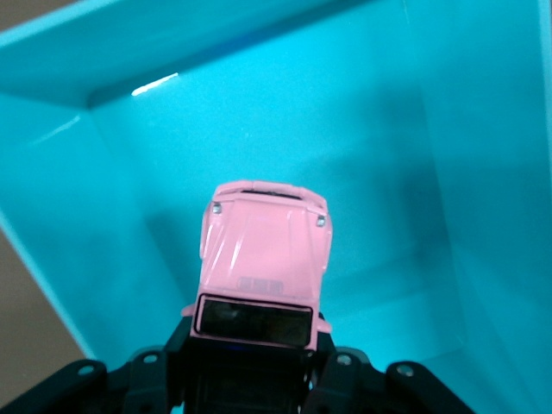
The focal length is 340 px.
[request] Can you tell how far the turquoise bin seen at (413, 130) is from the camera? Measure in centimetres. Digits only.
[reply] 23.3
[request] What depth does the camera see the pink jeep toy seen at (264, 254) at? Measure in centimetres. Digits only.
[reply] 13.6
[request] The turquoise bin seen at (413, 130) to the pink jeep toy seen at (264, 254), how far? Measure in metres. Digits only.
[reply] 0.158
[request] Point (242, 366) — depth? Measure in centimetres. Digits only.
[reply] 13.0
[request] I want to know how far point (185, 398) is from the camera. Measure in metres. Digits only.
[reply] 0.127
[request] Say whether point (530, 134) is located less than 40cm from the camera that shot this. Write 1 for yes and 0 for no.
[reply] 1
